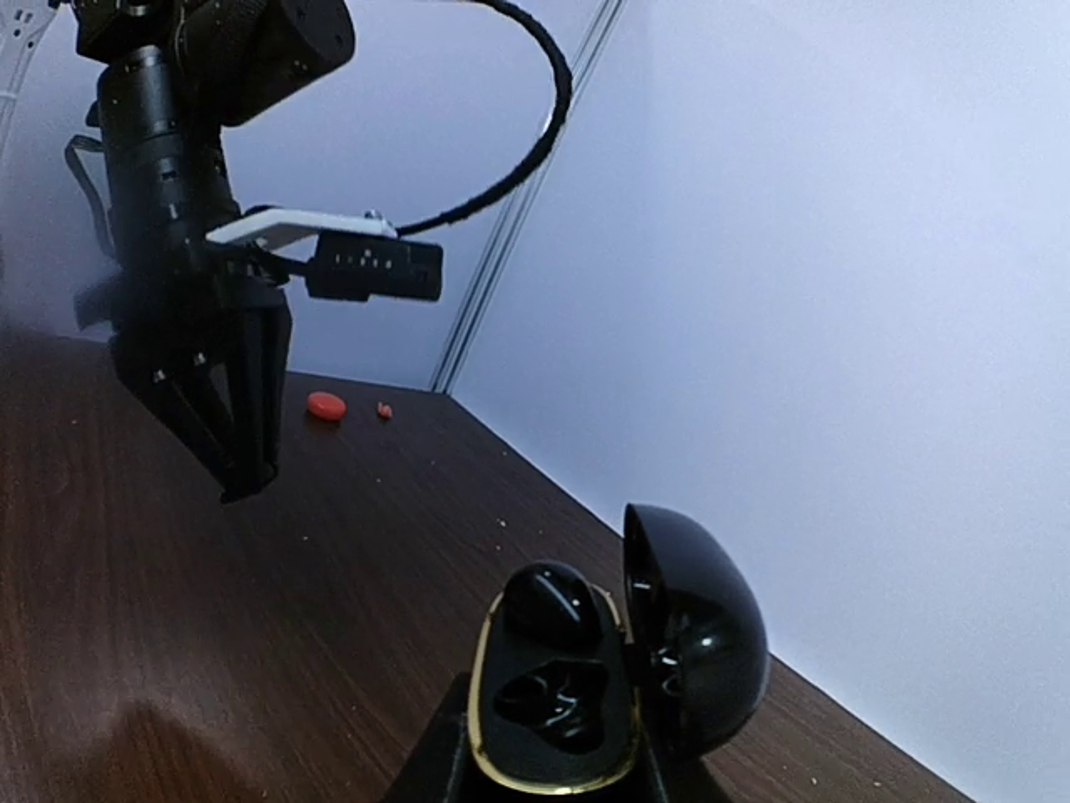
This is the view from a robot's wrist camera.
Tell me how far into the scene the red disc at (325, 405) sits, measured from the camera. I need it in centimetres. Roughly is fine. 65 centimetres.
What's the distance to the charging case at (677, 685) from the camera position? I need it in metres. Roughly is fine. 0.07 metres.
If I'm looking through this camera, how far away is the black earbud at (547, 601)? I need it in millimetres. 86 millimetres.
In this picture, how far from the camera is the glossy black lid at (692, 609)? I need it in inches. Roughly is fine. 3 inches.
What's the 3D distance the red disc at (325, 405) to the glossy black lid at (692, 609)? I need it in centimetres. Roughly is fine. 64 centimetres.
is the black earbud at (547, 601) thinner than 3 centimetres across Yes.
